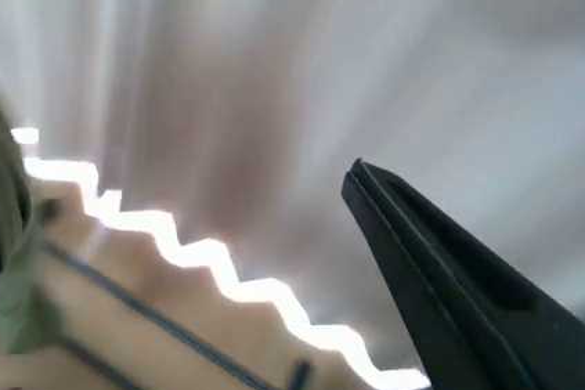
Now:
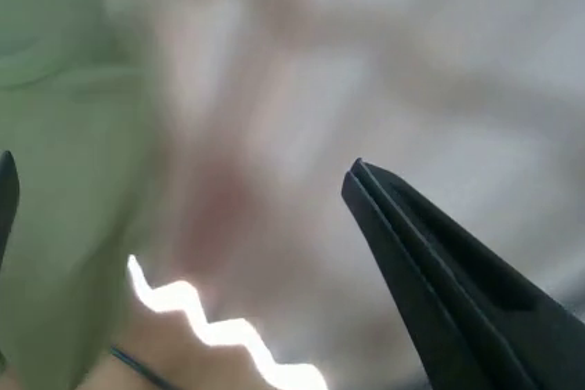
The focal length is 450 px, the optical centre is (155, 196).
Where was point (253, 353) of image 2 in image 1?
[282, 311]
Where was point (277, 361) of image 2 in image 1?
[312, 322]
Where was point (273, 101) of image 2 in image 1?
[334, 31]
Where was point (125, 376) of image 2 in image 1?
[150, 331]
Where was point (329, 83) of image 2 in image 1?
[409, 7]
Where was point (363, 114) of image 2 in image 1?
[446, 45]
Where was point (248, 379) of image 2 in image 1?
[278, 337]
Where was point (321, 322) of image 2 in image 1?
[362, 282]
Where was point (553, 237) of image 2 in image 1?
out of view
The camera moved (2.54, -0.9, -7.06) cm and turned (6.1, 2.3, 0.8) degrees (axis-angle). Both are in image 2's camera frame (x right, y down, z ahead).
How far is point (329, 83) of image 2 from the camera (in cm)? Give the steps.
In image 1: (409, 7)
Lens distortion: small
With the camera's turn undone = (409, 7) rotated by (-6.1, -2.3, -0.8) degrees = (375, 61)
Parallax in x = 375 - 329 = 46 px
Pixels from centre = 375 - 155 = 220 px
Depth = (focal length * move right - pixels from centre * move ahead) / parallax = (450 * 2.54 - 220 * (-7.06)) / 46 = (1143 - (-1553.2)) / 46 = 2696.2 / 46 = 58.6 cm
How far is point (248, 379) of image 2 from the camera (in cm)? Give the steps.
In image 1: (278, 337)
Lens distortion: small
With the camera's turn undone = (278, 337) rotated by (-6.1, -2.3, -0.8) degrees = (266, 388)
Parallax in x = 266 - 248 = 18 px
Pixels from centre = 266 - 155 = 111 px
Depth = (focal length * move right - pixels from centre * move ahead) / parallax = (450 * 2.54 - 111 * (-7.06)) / 18 = (1143 - (-783.66)) / 18 = 1926.66 / 18 = 107.0 cm
